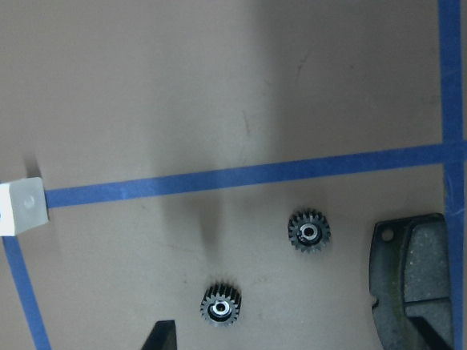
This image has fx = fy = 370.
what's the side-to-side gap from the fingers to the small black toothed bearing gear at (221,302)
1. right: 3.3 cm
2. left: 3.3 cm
2.
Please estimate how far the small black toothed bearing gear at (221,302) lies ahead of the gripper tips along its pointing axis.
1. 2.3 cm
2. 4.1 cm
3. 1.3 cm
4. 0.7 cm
2.
